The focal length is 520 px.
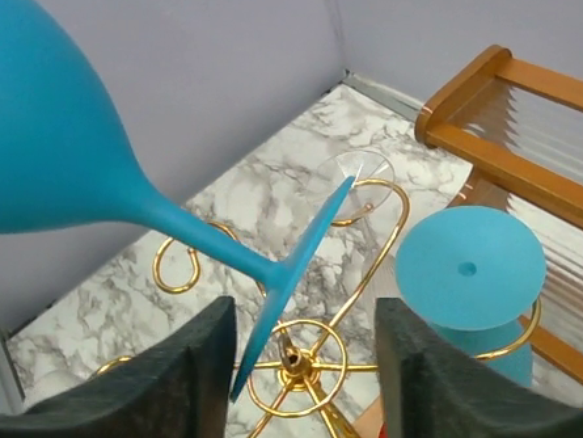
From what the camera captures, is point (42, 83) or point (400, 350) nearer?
point (400, 350)

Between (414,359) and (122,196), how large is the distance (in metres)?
0.097

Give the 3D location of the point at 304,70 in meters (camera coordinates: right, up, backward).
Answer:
(0.025, 0.267, -0.941)

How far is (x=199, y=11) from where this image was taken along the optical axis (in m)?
0.779

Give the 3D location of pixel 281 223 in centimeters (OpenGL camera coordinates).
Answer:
(-1.5, -0.8, -78.3)

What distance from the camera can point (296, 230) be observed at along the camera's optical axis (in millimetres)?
765

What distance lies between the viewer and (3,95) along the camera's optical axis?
13.2cm

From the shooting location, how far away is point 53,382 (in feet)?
2.426

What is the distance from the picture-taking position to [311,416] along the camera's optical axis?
0.586 meters

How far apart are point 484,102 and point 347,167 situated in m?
0.402

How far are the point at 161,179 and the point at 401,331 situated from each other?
0.819m

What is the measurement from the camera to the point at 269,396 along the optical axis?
617 millimetres

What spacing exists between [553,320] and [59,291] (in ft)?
2.486

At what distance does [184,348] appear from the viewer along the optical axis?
0.337 ft

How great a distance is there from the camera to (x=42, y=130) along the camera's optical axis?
0.449ft

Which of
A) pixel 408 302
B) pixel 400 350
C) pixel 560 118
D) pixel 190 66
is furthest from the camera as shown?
pixel 190 66

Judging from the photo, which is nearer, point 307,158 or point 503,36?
point 503,36

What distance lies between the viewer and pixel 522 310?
0.235 metres

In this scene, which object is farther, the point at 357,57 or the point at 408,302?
the point at 357,57

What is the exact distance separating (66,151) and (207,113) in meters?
0.753

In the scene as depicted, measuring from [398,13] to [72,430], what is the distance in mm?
786

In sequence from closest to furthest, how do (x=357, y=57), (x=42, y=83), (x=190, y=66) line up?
(x=42, y=83), (x=190, y=66), (x=357, y=57)

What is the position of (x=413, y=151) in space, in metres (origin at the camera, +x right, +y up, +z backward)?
(0.188, 0.103, -0.787)
